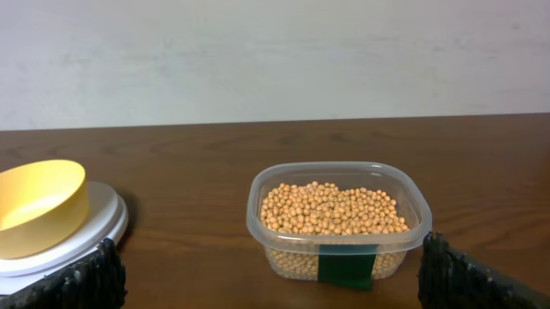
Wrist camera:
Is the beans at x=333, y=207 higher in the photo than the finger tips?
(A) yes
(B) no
(A)

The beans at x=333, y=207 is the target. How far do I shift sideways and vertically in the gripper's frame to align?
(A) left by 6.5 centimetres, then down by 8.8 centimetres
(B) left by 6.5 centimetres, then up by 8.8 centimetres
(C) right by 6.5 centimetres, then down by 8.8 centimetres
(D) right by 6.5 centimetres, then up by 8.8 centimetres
(C)

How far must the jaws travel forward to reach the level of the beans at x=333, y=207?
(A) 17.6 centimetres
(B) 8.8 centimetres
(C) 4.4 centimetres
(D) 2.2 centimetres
(A)

